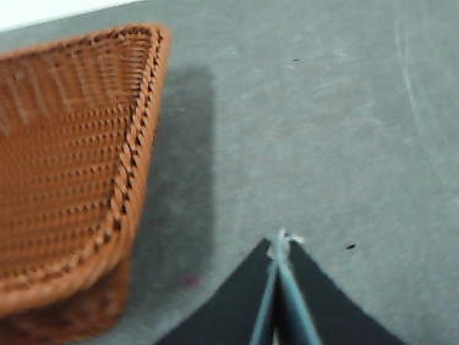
tool tip to the brown wicker basket seen at (x=9, y=170) (mm): 333
